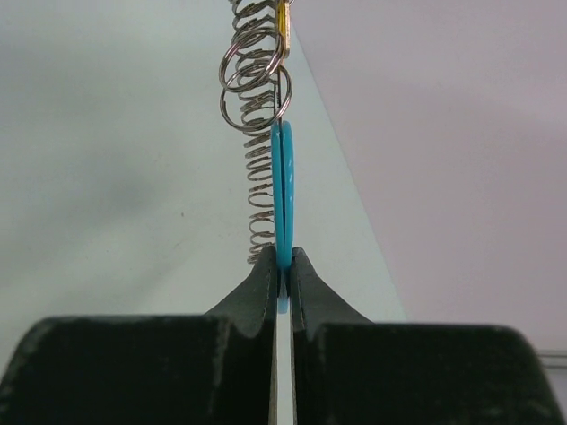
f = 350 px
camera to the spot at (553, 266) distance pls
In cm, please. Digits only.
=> 64.4
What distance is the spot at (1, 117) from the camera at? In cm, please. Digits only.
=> 27.9
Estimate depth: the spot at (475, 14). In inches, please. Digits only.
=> 21.9
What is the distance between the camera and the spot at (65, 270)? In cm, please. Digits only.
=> 29.1
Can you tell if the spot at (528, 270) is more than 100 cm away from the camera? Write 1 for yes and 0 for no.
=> 0
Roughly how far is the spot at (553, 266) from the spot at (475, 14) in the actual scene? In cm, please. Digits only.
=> 47.2
